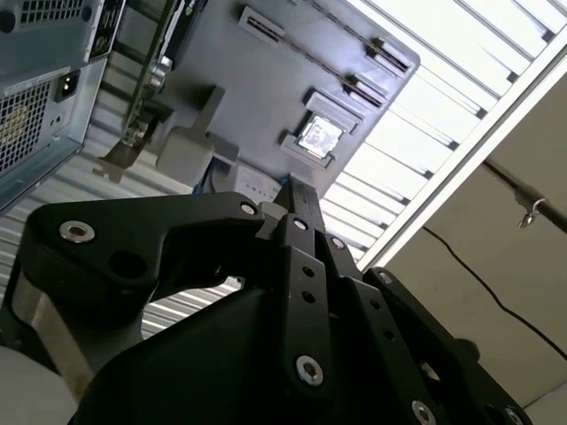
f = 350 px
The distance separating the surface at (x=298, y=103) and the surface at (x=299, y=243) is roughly 25 cm.
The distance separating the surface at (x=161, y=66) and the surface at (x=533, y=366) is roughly 254 cm.
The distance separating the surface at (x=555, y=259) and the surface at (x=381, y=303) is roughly 189 cm.
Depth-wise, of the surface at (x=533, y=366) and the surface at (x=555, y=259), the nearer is the surface at (x=555, y=259).
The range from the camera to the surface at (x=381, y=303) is 9 cm.
